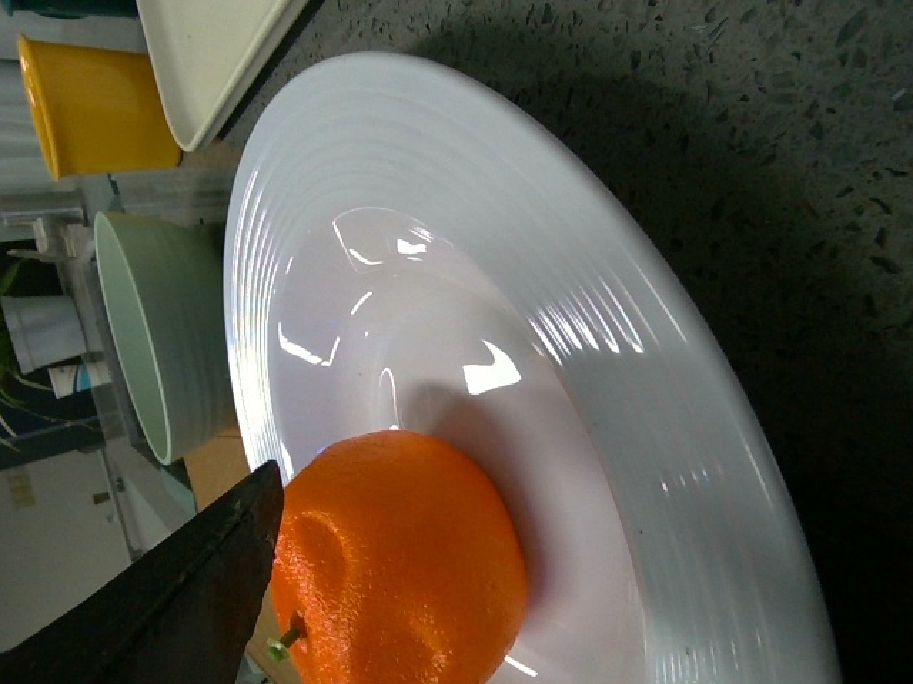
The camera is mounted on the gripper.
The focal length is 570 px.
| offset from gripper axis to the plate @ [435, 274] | left by 14 mm / up by 13 mm |
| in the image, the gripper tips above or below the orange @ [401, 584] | above |
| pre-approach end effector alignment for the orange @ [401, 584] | left by 20 mm / down by 35 mm |
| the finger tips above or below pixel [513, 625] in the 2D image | above |
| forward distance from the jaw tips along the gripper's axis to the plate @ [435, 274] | 60 mm |
